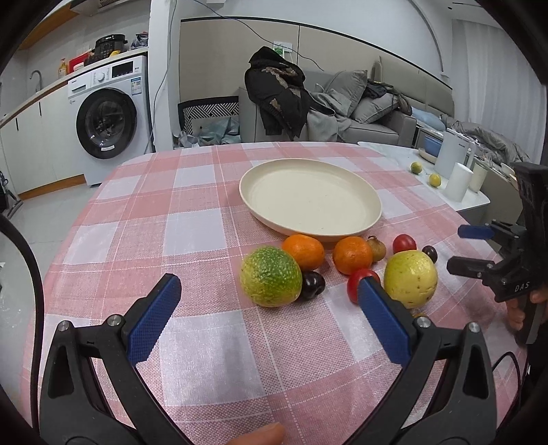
1. If you stretched a string from the spot at column 385, row 89 straight to the spot at column 324, row 357, how long would it be?
A: 184.9 centimeters
B: 282.4 centimeters
C: 121.1 centimeters
A: 184.9 centimeters
2. Estimate, in the real 3D scene, the distance from the spot at column 345, row 270 to the spot at column 260, row 395.
A: 7.1 centimeters
B: 13.4 centimeters
C: 3.8 centimeters
B: 13.4 centimeters
3. Quick one: depth of the spot at column 324, row 357?
A: 20.2 centimeters
B: 13.0 centimeters
B: 13.0 centimeters
4. Compare the spot at column 260, row 395 with the spot at column 345, row 270: which one is closer to the camera?
A: the spot at column 345, row 270
B: the spot at column 260, row 395
B: the spot at column 260, row 395
5. How far does the camera sit from the spot at column 371, row 98?
A: 88.7 centimeters
B: 135.0 centimeters
B: 135.0 centimeters
6. Tell me if the spot at column 385, row 89 is nearer to the camera than 300 centimeters.
A: Yes
B: No
A: Yes
7. What depth does the camera see the spot at column 362, row 209 at?
A: 29.1 centimeters
B: 10.6 centimeters
C: 48.2 centimeters
D: 17.5 centimeters
A: 29.1 centimeters
